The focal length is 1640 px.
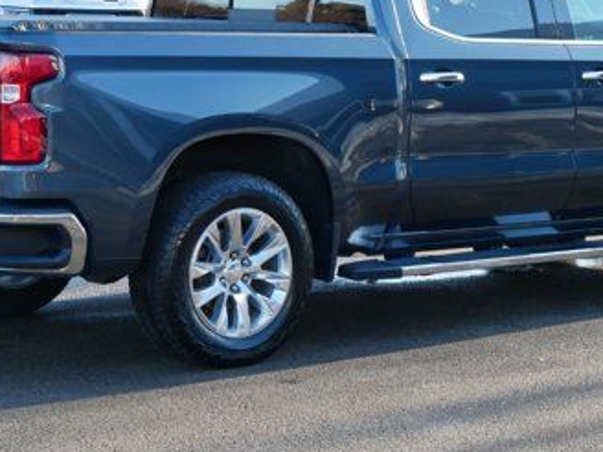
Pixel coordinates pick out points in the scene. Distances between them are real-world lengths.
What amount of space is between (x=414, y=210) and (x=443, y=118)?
1.44 feet

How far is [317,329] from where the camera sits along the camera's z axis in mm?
7871

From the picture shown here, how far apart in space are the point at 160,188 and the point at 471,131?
1.56m

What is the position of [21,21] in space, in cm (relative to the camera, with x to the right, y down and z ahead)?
(-110, -81, 645)

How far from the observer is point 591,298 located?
8.69 metres

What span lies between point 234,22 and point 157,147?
3.58 ft

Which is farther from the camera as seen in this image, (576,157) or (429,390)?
(576,157)

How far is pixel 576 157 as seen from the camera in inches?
312

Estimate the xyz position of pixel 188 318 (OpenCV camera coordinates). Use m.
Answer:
(-0.47, 0.38, 6.82)

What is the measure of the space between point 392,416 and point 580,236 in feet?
7.04

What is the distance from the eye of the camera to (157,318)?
22.3 ft

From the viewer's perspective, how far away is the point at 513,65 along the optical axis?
767cm

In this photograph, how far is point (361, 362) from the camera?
721 cm

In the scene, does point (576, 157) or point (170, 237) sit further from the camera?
point (576, 157)

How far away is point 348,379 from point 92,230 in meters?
1.26

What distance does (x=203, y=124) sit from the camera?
672cm

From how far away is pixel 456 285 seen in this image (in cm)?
908

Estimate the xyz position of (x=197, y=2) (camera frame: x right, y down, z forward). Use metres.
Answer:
(-0.53, -1.13, 8.27)

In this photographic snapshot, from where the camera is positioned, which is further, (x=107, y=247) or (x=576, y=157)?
(x=576, y=157)

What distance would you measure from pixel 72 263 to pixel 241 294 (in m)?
0.83

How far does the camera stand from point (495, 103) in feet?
24.9
